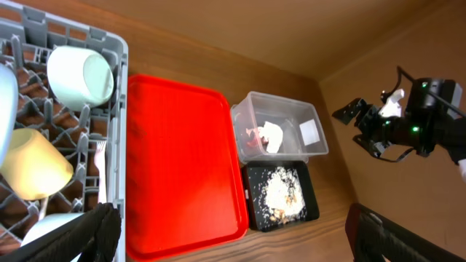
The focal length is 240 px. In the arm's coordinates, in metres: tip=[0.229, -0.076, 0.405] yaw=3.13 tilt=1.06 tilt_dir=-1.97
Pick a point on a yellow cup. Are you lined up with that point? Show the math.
Yellow cup: at (36, 169)
Going straight down, the gripper lands at: (92, 243)
Error right in the image ≈ -0.102 m
Error up in the image ≈ 0.086 m
Image right, in the arm's axes = (cos(yaw), sin(yaw)) = (cos(3.13), sin(3.13)) = (-1.000, 0.012)
Image up, in the arm's axes = (-sin(yaw), cos(yaw)) = (-0.012, -1.000)
Move = error right × image right + error up × image up = -0.102 × (-1.000, 0.012) + 0.086 × (-0.012, -1.000) = (0.101, -0.087) m
Target = tip + move = (0.229, -0.076) + (0.101, -0.087) = (0.330, -0.163) m
Distance to move = √(0.101² + (-0.087)²) = 0.133 m
Lined up (within 0.02 m)? 0.133 ≥ 0.02, so no
